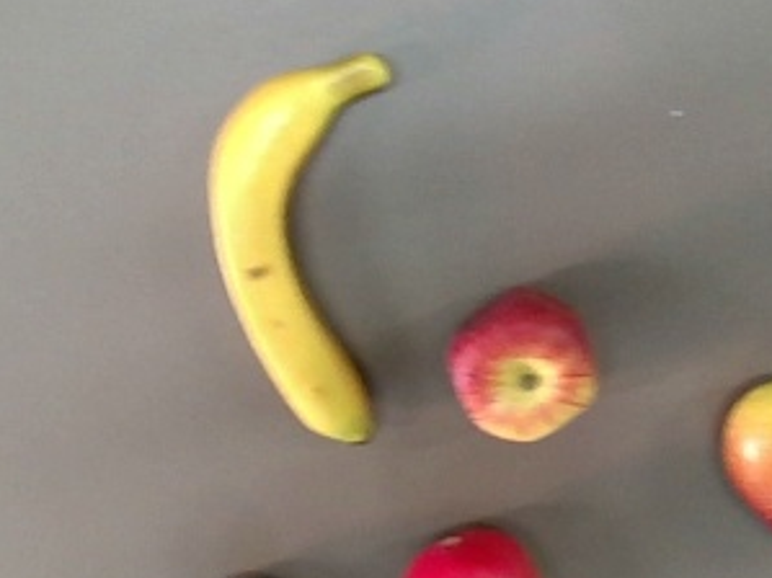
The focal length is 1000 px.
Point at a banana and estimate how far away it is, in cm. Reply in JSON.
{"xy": [274, 243], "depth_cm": 47.1}
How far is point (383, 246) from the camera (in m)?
0.50
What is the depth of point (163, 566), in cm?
57.8
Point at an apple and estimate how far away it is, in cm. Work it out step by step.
Position in the image: (525, 367)
Endpoints: (461, 407), (581, 327)
Apparent size = sqrt((581 - 461)**2 + (407 - 327)**2) = 144 px
Real size ~ 6.6 cm
Distance = focal length * real size / apparent size = 1000 * 6.6 / 144 = 45.8 cm
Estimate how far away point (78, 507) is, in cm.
56.6
